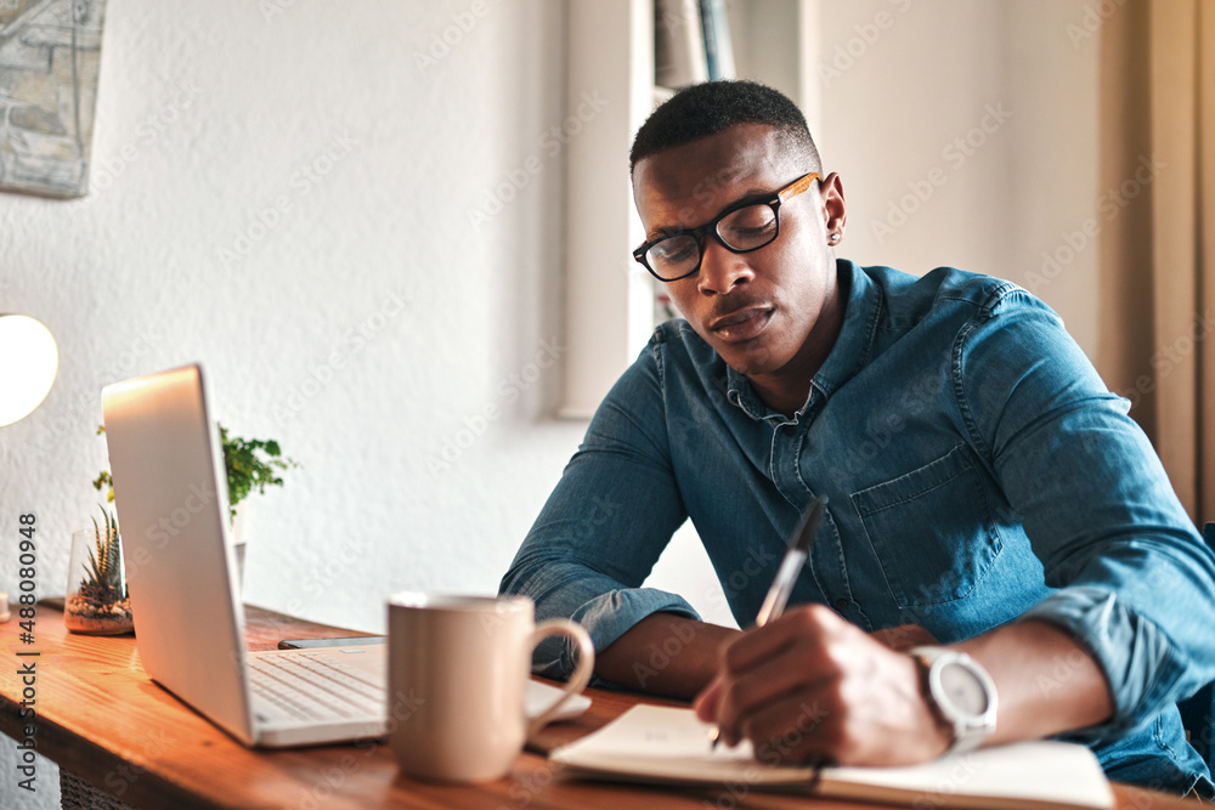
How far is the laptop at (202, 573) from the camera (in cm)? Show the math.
Opposite edges: (110, 385), (347, 742)
Real span ≈ 30.9 cm
Apparent span = √((347 - 110)² + (742 - 385)²) = 429 px
Focal length ≈ 1010 px
Distance from the camera = focal length × real span / apparent span = 1010 × 30.9 / 429 = 72.7 cm
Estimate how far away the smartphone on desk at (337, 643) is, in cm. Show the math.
Opposite edges: (278, 644), (385, 640)
Real span ≈ 12.2 cm
Apparent span = √((385 - 278)² + (644 - 640)²) = 107 px
Distance from the camera = focal length × real span / apparent span = 1010 × 12.2 / 107 = 115.2 cm
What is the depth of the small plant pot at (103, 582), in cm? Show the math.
Opposite edges: (93, 531), (99, 635)
Real span ≈ 13.0 cm
Apparent span = √((99 - 93)² + (635 - 531)²) = 104 px
Distance from the camera = focal length × real span / apparent span = 1010 × 13.0 / 104 = 126.2 cm
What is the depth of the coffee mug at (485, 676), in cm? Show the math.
Opposite edges: (387, 674), (592, 674)
Real span ≈ 12.1 cm
Apparent span = 592 - 387 = 205 px
Distance from the camera = focal length × real span / apparent span = 1010 × 12.1 / 205 = 59.6 cm
